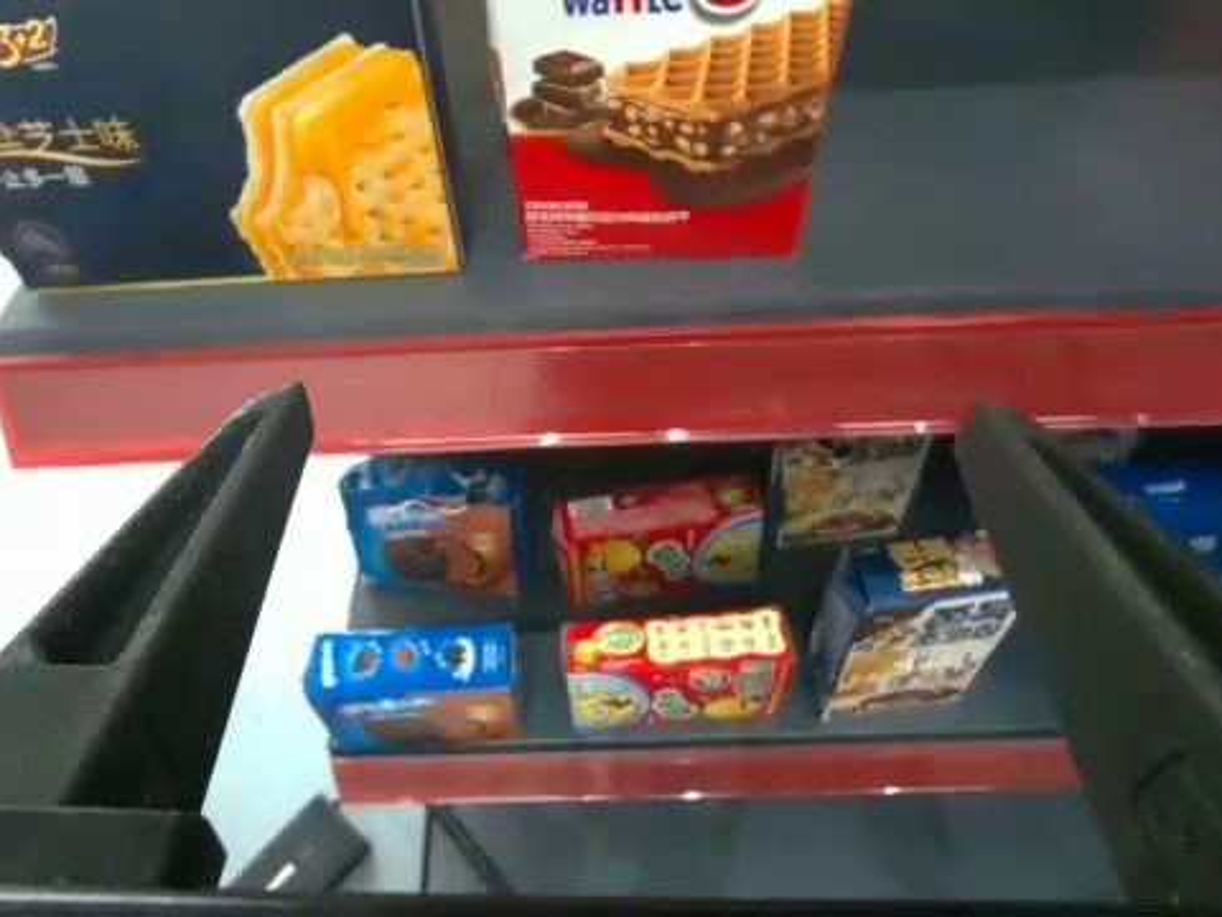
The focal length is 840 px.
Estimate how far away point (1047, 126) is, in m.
0.331
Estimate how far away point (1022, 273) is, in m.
0.277
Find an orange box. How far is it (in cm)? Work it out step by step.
Position in the image: (678, 666)
Opposite edges: (567, 677), (793, 659)
Apparent span = √((793 - 567)² + (677 - 659)²) = 227 px
Physical span ≈ 14.1 cm
Depth = focal length × physical span / apparent span = 840 × 14.1 / 227 = 52.2 cm
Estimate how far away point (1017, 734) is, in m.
0.546
